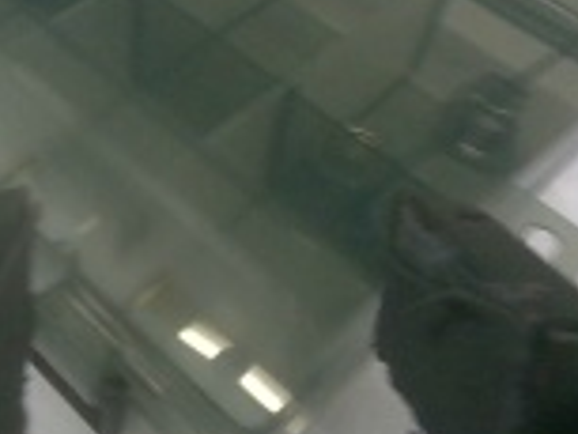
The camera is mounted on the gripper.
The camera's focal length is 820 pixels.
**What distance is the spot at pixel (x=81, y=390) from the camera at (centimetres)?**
about 16 centimetres

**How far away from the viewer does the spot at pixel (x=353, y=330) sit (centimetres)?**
about 15 centimetres

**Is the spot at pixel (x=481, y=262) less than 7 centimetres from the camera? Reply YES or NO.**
NO

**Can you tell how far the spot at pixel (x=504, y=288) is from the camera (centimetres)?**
about 8 centimetres

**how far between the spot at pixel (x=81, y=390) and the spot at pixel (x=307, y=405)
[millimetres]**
about 45 millimetres

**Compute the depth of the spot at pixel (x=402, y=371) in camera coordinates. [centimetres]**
about 10 centimetres

